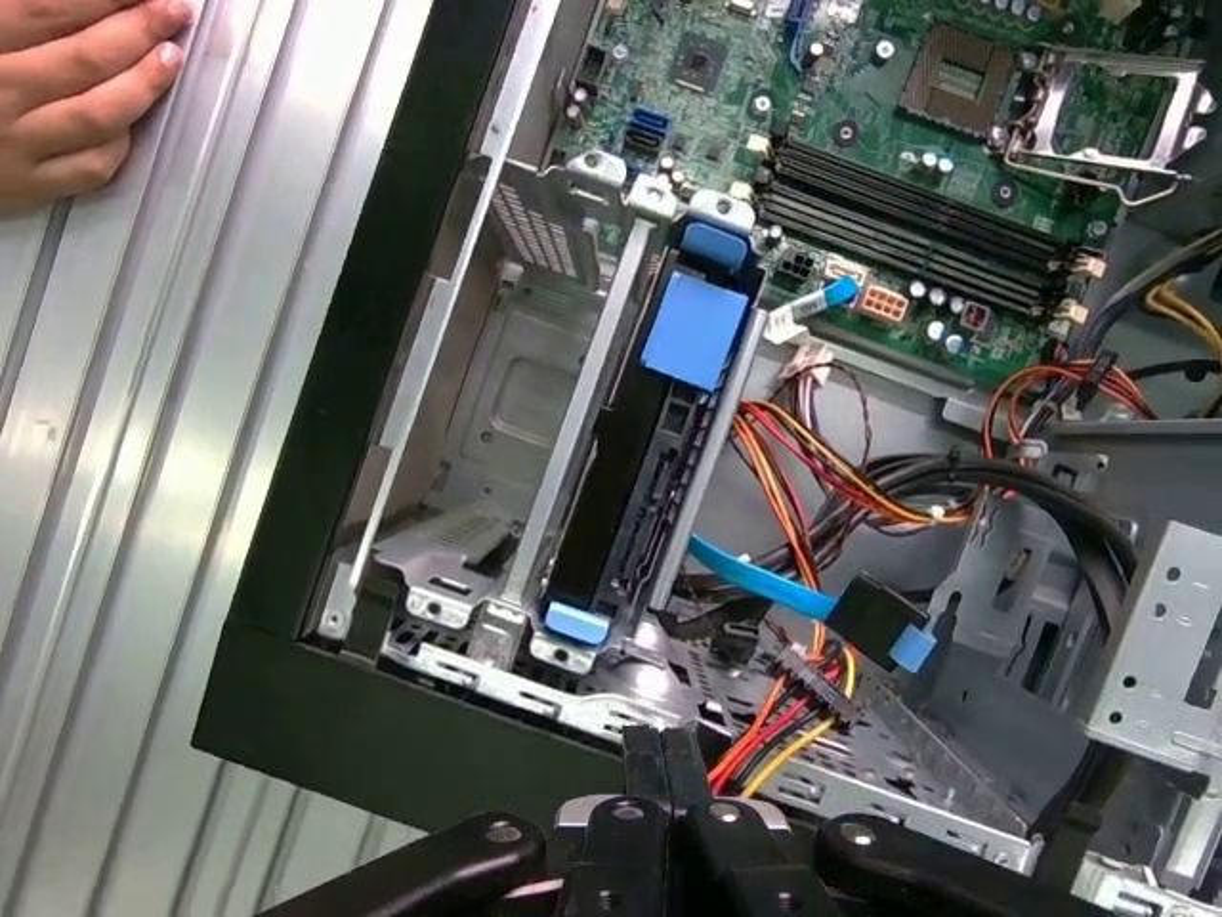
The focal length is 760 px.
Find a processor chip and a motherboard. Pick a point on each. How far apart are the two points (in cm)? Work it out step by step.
Processor chip: pixel (957, 85), depth ~ 33.2 cm
Motherboard: pixel (850, 115), depth ~ 33.4 cm
Gap across the image ~ 4.9 cm
Depth gap = 33.4 - 33.2 = 0.2 cm
Distance = sqrt(gap across the image**2 + depth gap**2) = sqrt(4.9**2 + 0.2**2) = 4.9 cm
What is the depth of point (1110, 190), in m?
0.33
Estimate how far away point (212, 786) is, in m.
0.37
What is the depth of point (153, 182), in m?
0.36
